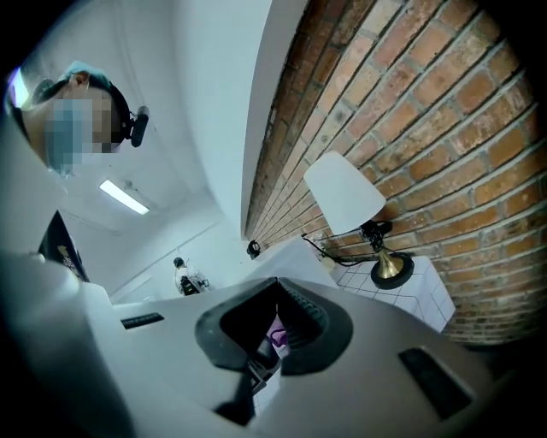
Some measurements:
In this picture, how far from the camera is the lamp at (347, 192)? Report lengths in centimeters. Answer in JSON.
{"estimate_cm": 25.1}
